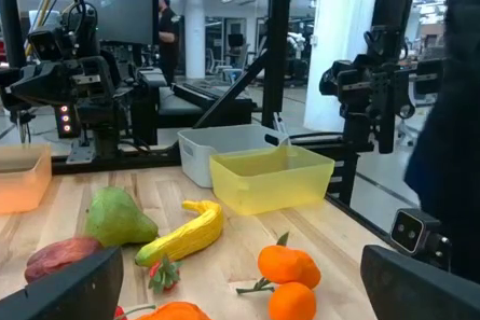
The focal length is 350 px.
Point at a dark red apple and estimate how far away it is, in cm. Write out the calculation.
Pixel: (72, 249)
Opposite edges: (25, 271), (92, 238)
Apparent size = sqrt((92 - 25)^2 + (271 - 238)^2) = 75 px
Real size ≈ 7.0 cm
Distance = focal length * real size / apparent size = 350 * 7.0 / 75 = 32.7 cm
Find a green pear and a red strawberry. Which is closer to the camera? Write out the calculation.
Green pear: at (118, 224), depth ≈ 42.5 cm
Red strawberry: at (163, 273), depth ≈ 35.7 cm
Depths: 35.7 < 42.5
Closer: red strawberry
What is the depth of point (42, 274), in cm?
32.9
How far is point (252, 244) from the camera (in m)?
0.46
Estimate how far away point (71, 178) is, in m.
0.69
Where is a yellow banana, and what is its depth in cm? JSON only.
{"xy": [196, 235], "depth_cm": 43.5}
